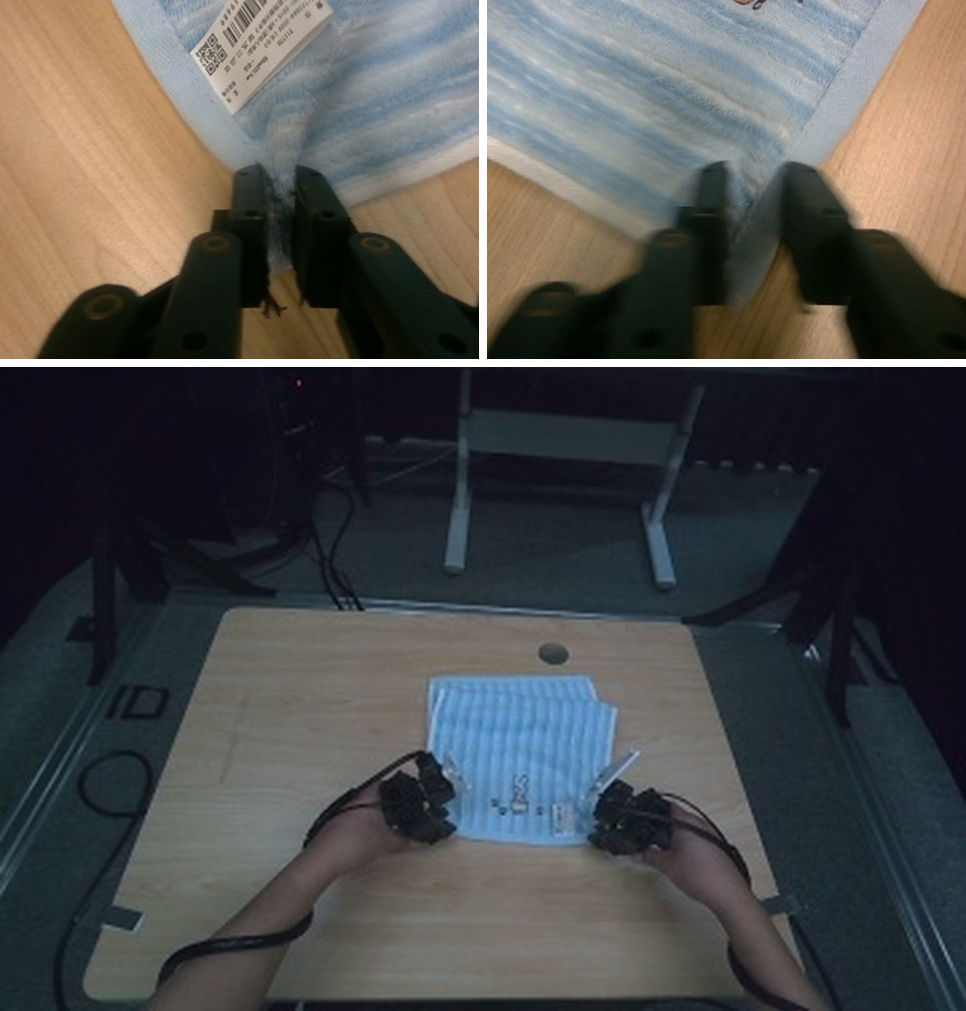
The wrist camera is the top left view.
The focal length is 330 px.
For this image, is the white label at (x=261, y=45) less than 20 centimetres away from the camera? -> Yes.
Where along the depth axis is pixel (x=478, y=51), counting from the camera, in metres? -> 0.113 metres.
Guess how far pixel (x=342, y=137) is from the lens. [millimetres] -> 115 millimetres.
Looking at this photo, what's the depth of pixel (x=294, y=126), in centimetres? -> 9.9 centimetres.
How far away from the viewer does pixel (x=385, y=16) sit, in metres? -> 0.112 metres.
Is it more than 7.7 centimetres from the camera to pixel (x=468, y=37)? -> Yes.
